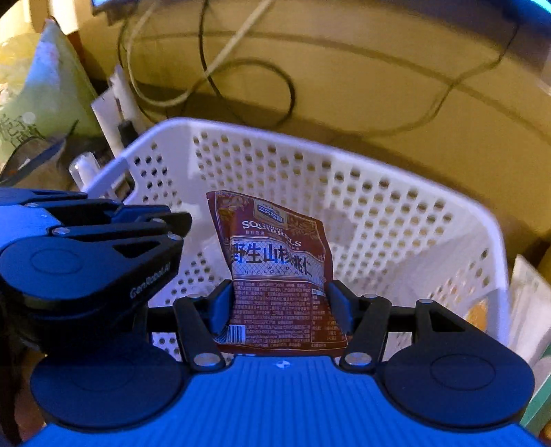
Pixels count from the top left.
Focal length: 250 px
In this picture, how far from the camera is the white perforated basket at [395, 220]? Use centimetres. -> 18.8 centimetres
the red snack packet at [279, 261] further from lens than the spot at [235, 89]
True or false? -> false
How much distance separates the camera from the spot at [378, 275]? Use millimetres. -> 236 millimetres
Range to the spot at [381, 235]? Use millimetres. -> 204 millimetres
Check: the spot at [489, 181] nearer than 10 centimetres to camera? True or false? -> false
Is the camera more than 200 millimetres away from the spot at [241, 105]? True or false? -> true
